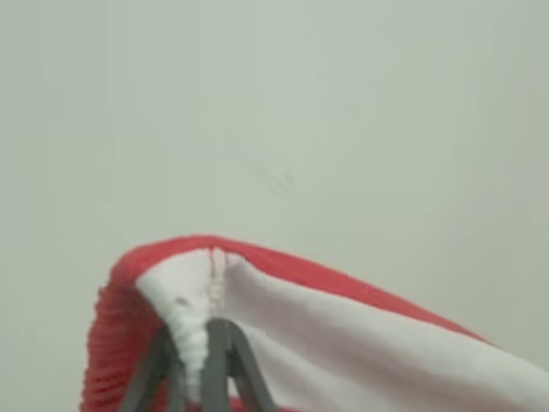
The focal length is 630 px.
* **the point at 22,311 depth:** 0.493 metres
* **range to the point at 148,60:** 0.472 metres
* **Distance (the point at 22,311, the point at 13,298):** 0.015 metres
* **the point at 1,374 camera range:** 0.528 metres
